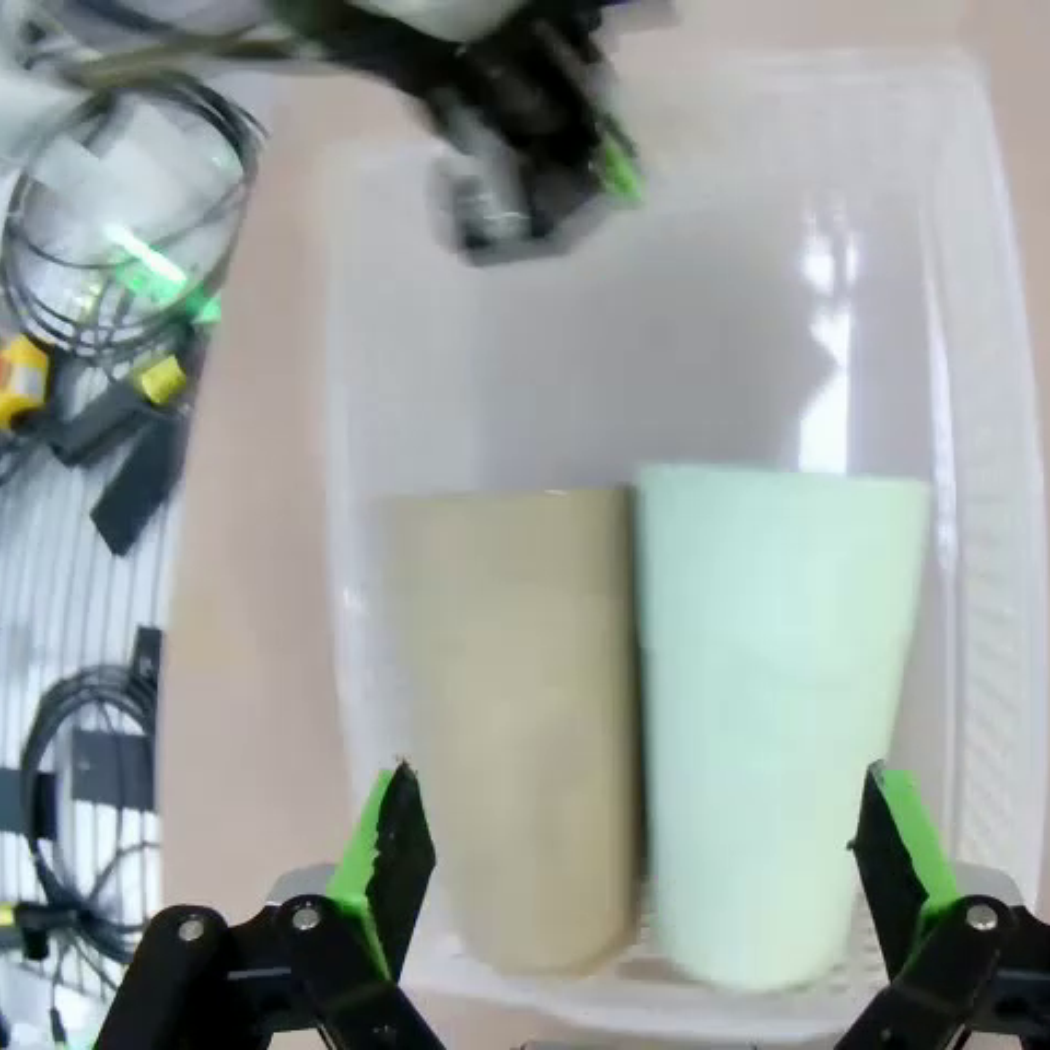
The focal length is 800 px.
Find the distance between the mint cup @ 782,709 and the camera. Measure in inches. 8.0 in
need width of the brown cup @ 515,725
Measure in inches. 2.8 in
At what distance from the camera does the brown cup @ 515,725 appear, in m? 0.233 m
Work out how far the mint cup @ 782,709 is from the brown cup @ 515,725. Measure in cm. 8.1 cm
